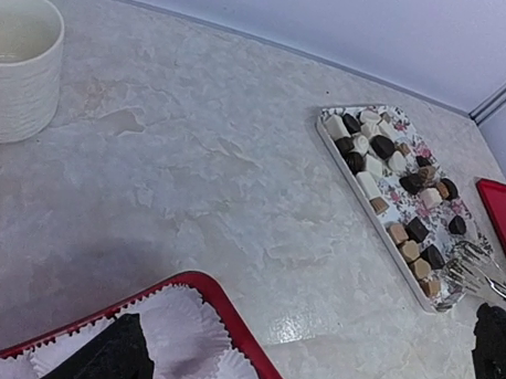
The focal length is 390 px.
[INFO] shift to point the jaws at the white mug @ [9, 32]: left 251 mm, up 60 mm
[INFO] fingers to the white mug @ [9, 32] forward along the approach axis: 209 mm
[INFO] fingertip-to-flowered tray @ [407, 207] distance: 428 mm
[INFO] the chocolate @ [382, 146] distance from fingertips: 445 mm
